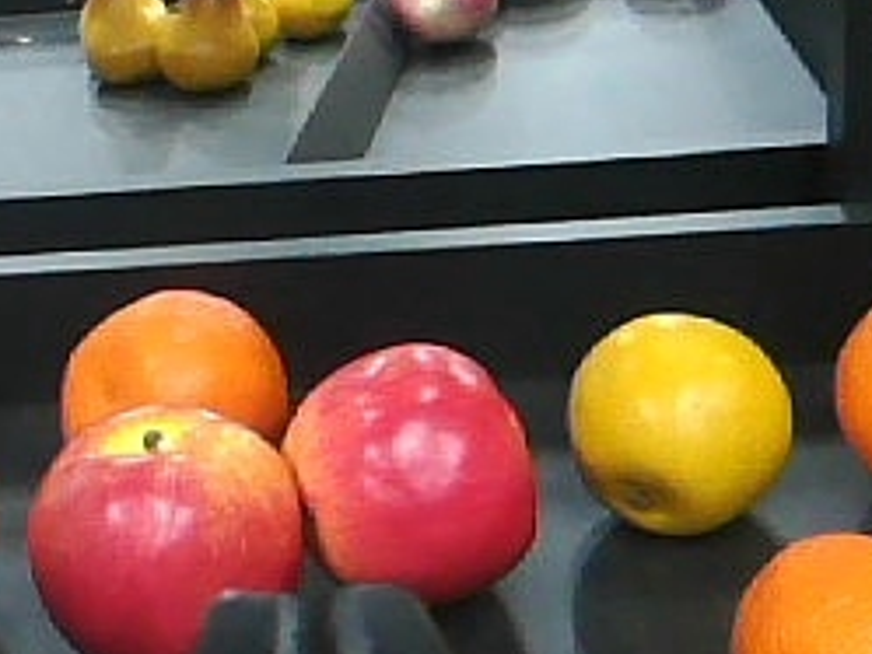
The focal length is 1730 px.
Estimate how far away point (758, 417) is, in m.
0.644
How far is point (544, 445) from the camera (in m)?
0.752
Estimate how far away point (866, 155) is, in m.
0.809
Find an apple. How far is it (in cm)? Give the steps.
Location: (162, 508)
Edges: (50, 611), (272, 446)
Size in the image = sqrt((272 - 50)^2 + (611 - 446)^2) = 277 px
Real size: about 9.4 cm
Depth = focal length * real size / size in the image = 1730 * 9.4 / 277 = 58.7 cm
